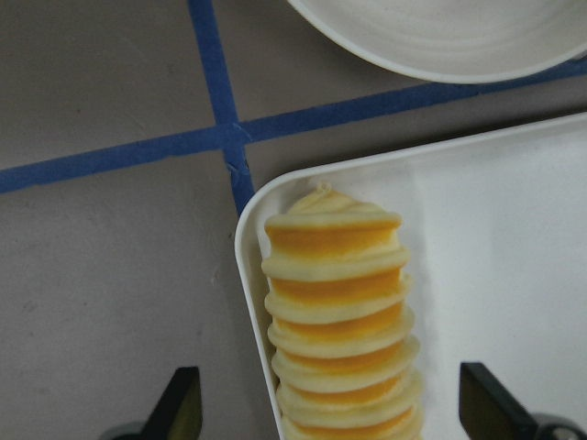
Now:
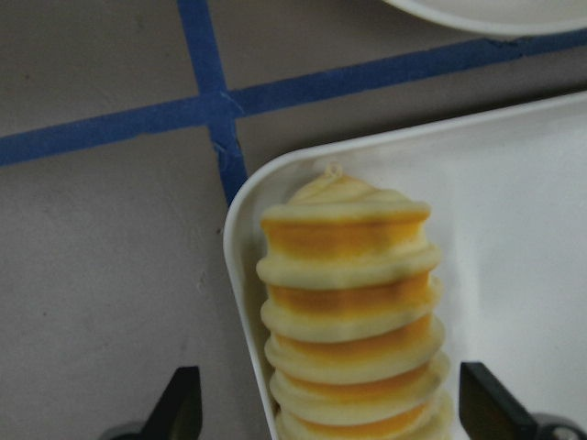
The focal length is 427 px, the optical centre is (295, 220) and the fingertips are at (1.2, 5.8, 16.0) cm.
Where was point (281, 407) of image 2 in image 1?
[280, 380]
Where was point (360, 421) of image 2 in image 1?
[345, 389]
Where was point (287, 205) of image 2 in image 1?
[286, 215]
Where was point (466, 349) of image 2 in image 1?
[437, 336]
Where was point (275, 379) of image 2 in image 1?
[276, 357]
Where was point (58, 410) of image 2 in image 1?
[92, 386]
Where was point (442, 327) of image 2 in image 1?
[412, 314]
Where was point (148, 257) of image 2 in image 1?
[171, 256]
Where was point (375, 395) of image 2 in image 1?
[356, 368]
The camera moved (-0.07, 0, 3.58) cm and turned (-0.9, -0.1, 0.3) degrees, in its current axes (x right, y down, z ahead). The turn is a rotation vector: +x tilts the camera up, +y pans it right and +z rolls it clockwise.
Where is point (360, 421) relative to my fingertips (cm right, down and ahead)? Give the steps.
Same point in image 1: (345, 389)
Lens distortion: small
Corrected for the turn = (345, 389) rotated by (0.9, 0.1, -0.3) degrees = (346, 381)
Shift in y = 381 − 421 = -40 px
Pixels from centre = 381 − 220 = 161 px
Depth = (focal length × move down − pixels from centre × move ahead) ÷ shift = (427 × 0 − 161 × 3.58) ÷ (-40) = (0 − 576.38) ÷ (-40) = -576.38 ÷ (-40) = 14.4 cm
Right of the camera = (x − centre x) × depth ÷ focal length = (360 − 295) × 14.4 ÷ 427 = 2.2 cm
Down from the camera = (y − centre y) × depth ÷ focal length = (421 − 220) × 14.4 ÷ 427 = 6.8 cm
From the fingertips = (right, down, depth) − fingertips = (2.2, 6.8, 14.4) − (1.2, 5.8, 16.0) = (1.0, 1.0, -1.6) cm
Between the fingers? yes
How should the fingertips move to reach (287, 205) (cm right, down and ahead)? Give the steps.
Same point in image 1: (286, 215)
Lens distortion: small
Corrected for the turn = (286, 215) rotated by (0.9, 0.1, -0.3) degrees = (287, 208)
Shift in y = 208 − 205 = 3 px, too small to triangulate
Depth by eye ≈ 14.0 cm
Right of the camera = (x − centre x) × depth ÷ focal length = (287 − 295) × 14.0 ÷ 427 = -0.3 cm
Down from the camera = (y − centre y) × depth ÷ focal length = (205 − 220) × 14.0 ÷ 427 = -0.5 cm
From the fingertips = (right, down, depth) − fingertips = (-0.3, -0.5, 14.0) − (1.2, 5.8, 16.0) = (-1.5, -6.3, -2.0) cm
Between the fingers? no
